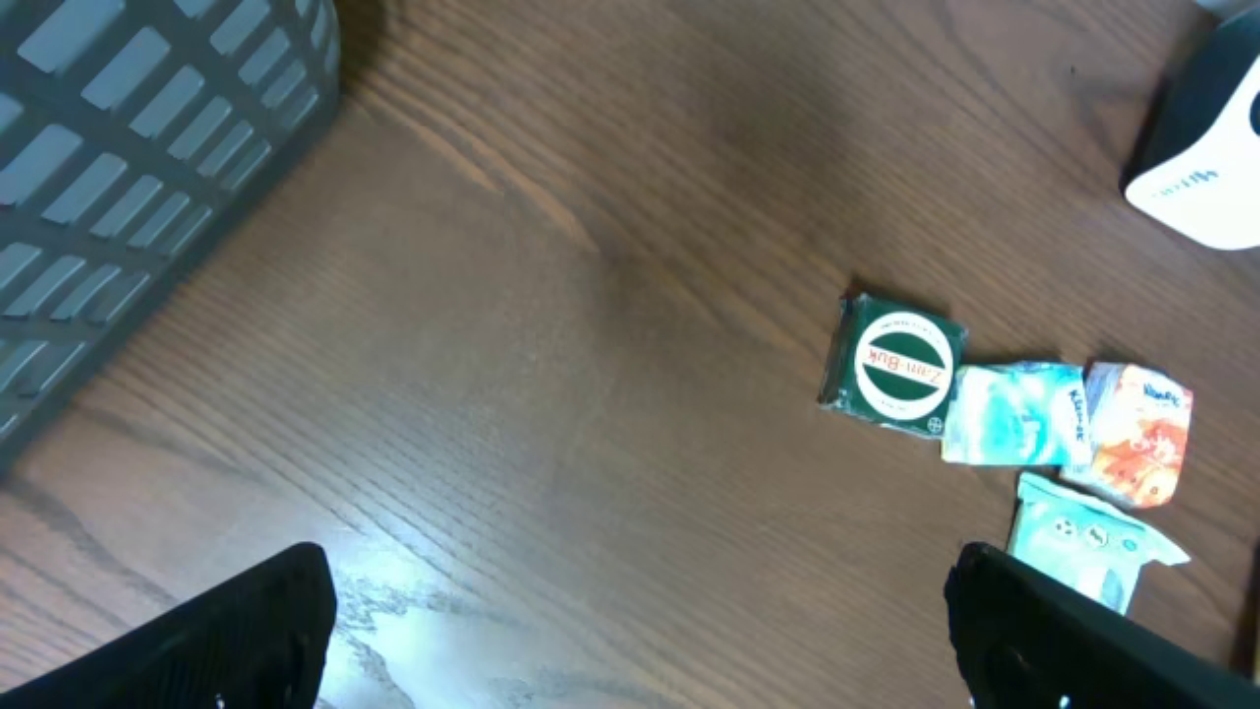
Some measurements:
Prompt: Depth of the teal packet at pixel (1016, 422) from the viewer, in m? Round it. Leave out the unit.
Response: 0.33

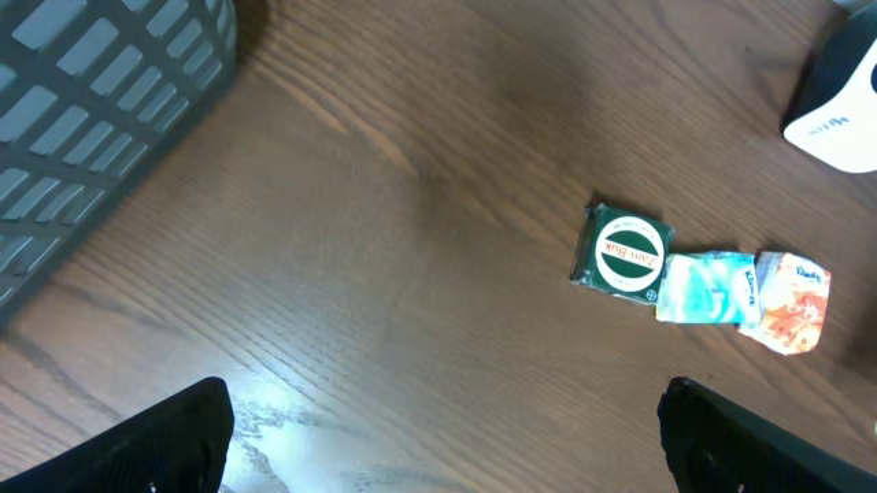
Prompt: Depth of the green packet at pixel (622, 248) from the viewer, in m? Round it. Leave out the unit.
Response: 0.33

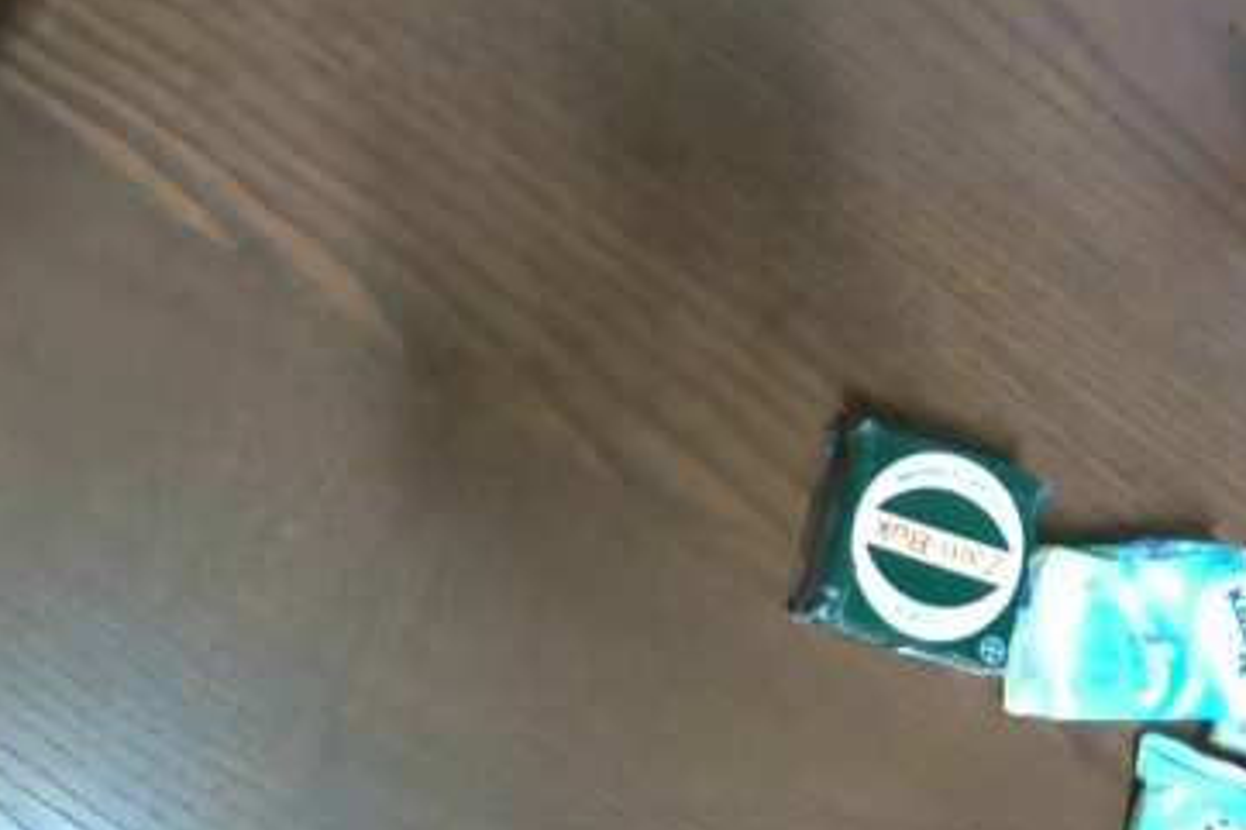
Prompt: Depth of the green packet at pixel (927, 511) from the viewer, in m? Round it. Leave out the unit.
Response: 0.33

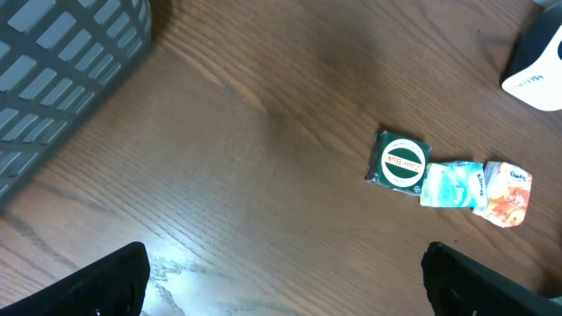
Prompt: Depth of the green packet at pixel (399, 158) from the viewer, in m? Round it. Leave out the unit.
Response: 0.33

